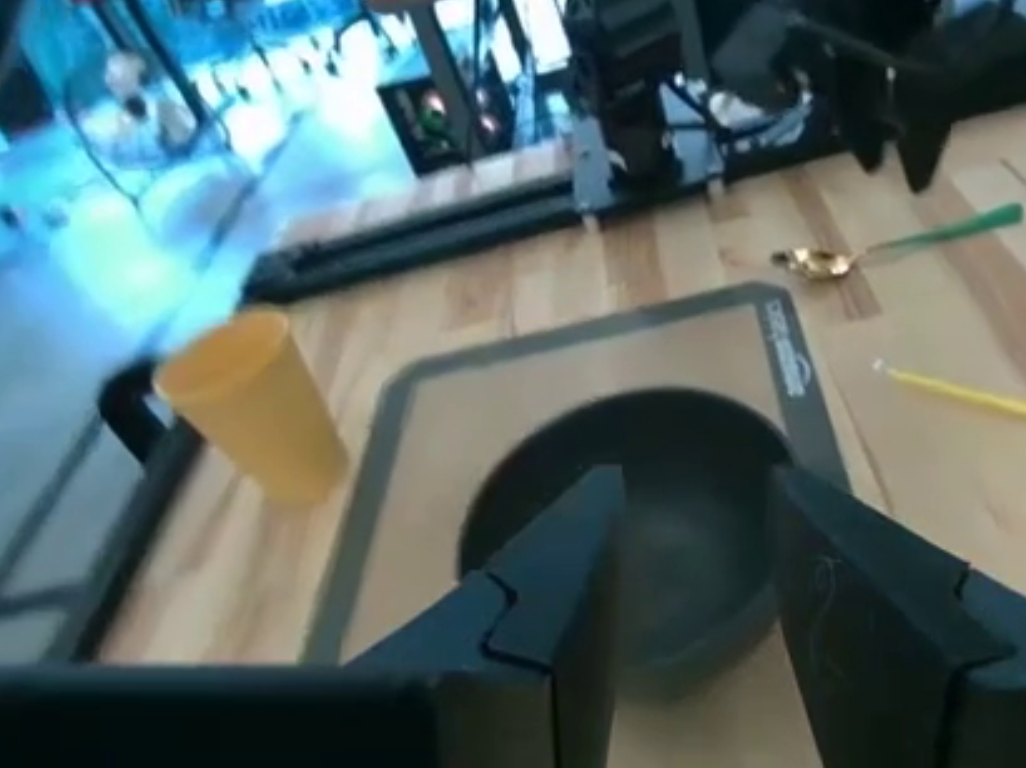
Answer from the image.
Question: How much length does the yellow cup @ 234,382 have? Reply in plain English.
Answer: Around 12.4 centimetres, longest side.

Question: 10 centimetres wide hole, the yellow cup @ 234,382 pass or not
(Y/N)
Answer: Y

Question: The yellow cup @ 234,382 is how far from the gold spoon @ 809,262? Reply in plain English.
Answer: About 37.6 centimetres.

